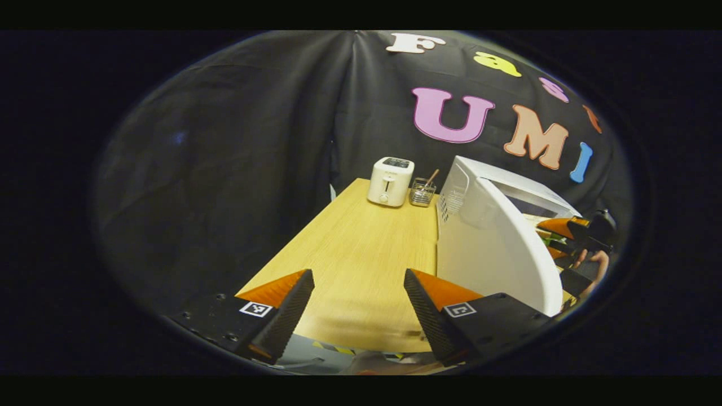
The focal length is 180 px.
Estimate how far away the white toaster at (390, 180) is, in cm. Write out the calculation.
True size ~ 11.7 cm
Edges: (371, 176), (408, 185)
Apparent size = sqrt((408 - 371)**2 + (185 - 176)**2) = 38 px
Depth = focal length * true size / apparent size = 180 * 11.7 / 38 = 55.4 cm
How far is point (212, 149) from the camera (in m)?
0.279
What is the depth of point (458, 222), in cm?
34.1
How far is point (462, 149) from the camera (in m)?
0.598
